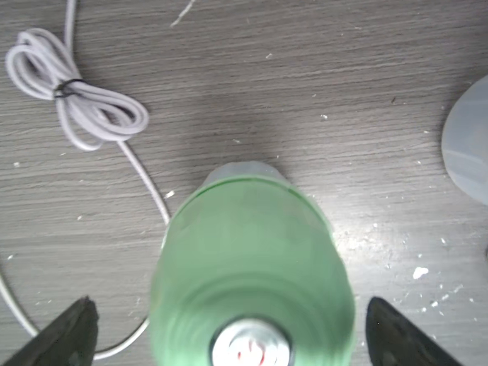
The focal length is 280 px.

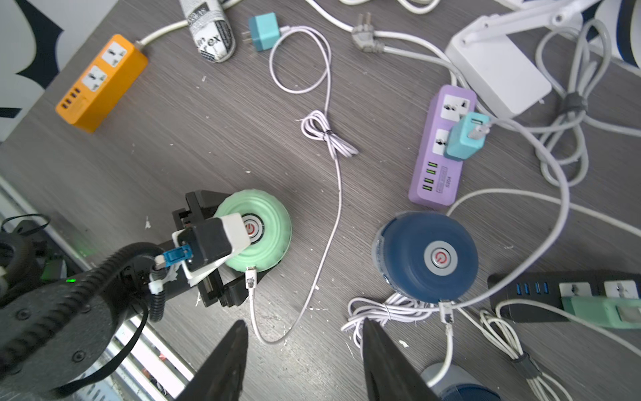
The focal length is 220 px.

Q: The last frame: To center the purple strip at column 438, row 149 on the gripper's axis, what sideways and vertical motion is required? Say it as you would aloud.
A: right seventeen centimetres, up one centimetre
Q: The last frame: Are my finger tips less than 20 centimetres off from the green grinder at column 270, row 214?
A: yes
